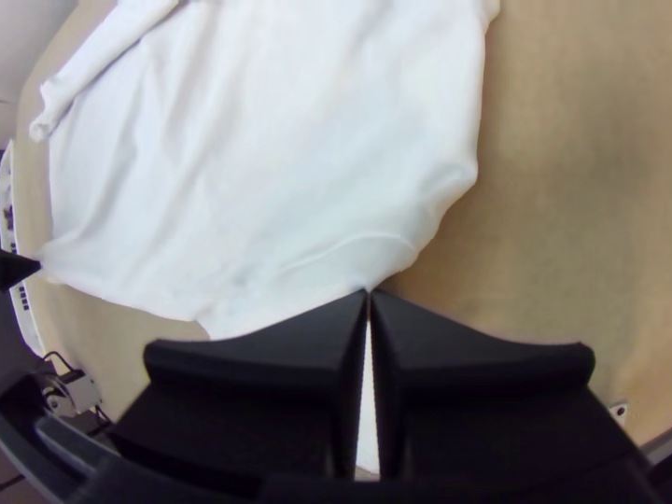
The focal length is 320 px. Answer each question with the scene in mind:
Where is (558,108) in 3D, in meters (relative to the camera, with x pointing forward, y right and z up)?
(0.141, 0.130, 0.082)

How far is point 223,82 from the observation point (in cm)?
21.0

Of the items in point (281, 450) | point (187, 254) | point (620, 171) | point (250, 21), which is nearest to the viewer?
point (281, 450)

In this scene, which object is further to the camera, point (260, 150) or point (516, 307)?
point (260, 150)

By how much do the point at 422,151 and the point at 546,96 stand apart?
8.7 centimetres

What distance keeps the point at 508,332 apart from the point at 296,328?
164 mm

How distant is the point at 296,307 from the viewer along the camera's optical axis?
198mm

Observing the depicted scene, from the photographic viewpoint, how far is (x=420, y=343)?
0.178ft

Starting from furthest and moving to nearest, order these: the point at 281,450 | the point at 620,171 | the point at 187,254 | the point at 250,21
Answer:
the point at 187,254
the point at 250,21
the point at 620,171
the point at 281,450

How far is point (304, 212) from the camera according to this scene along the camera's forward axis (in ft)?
0.66

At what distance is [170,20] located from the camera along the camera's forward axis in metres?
0.22

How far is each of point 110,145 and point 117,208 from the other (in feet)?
0.23

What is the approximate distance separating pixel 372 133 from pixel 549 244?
4.96 inches

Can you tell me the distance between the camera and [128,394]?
0.36 meters

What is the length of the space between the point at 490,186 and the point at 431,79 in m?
0.07

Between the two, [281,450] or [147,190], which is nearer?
[281,450]

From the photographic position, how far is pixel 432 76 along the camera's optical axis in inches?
6.19

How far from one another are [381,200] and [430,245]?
4.1cm

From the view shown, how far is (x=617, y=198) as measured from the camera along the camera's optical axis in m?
0.14

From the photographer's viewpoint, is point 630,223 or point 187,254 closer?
point 630,223

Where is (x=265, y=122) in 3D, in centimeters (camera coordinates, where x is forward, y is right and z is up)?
(20.4, -5.0, 8.7)

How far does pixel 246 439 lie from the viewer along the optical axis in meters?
0.04

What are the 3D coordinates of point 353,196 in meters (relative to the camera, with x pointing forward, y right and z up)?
(0.185, 0.010, 0.032)
